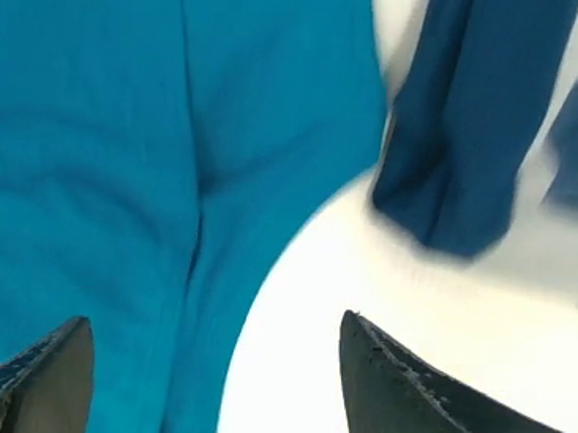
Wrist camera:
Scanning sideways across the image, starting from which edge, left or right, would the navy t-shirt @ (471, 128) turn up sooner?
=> right
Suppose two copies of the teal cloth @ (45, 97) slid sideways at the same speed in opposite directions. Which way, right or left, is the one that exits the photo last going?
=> right
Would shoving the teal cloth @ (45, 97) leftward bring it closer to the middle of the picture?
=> no
